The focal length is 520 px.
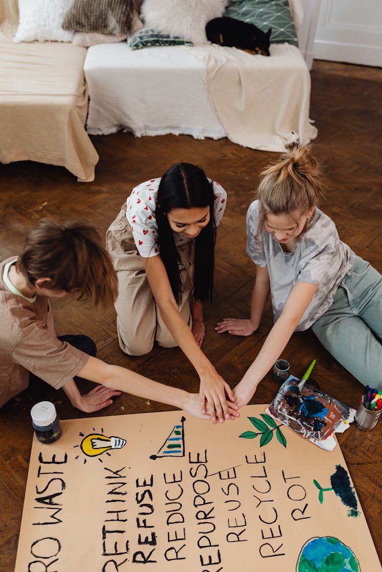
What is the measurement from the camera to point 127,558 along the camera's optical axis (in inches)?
45.8

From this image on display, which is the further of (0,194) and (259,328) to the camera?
(0,194)

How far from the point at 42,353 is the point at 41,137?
58.0 inches

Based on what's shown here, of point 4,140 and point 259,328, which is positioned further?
point 4,140

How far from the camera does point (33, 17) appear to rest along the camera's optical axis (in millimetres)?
2750

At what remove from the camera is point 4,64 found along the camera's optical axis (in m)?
2.54

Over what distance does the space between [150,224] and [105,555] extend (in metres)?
0.82

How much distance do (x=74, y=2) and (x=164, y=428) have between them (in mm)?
2330

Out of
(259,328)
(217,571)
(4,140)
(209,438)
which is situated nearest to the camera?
(217,571)

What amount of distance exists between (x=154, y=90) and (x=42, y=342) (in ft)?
6.07

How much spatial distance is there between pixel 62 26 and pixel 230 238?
158 cm

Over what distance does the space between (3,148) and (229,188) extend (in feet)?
3.48

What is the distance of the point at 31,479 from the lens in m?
1.29

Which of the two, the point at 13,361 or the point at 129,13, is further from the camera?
the point at 129,13

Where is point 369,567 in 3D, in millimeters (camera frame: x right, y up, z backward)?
(394, -623, -1146)

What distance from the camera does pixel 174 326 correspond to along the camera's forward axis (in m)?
1.45

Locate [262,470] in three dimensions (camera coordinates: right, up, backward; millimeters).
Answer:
(180, -468, -1317)

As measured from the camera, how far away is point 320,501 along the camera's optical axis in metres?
1.26

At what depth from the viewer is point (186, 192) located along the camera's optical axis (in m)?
1.27

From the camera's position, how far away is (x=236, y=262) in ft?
6.63

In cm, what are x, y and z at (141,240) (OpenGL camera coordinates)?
(-14, 13, -143)

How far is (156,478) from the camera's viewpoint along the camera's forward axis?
1.30 m

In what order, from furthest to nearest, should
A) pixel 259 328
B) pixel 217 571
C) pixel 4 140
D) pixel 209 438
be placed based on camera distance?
pixel 4 140
pixel 259 328
pixel 209 438
pixel 217 571
